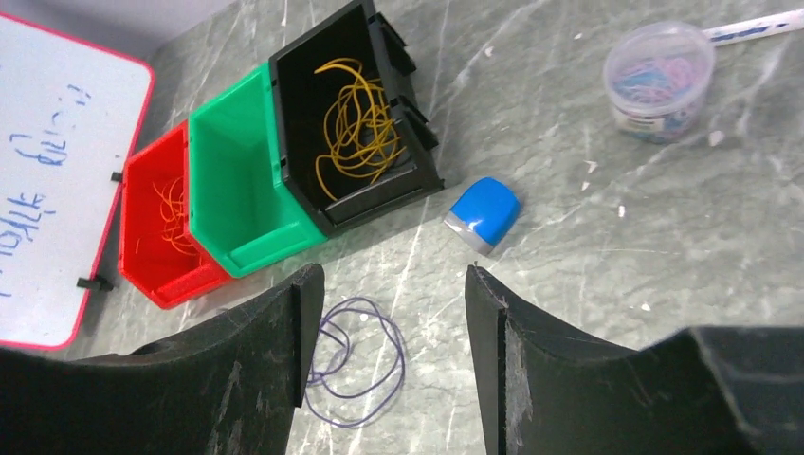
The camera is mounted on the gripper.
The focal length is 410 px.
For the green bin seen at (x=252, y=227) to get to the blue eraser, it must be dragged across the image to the right.
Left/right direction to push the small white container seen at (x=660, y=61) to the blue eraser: left.
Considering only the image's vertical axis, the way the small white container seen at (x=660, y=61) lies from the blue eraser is up.
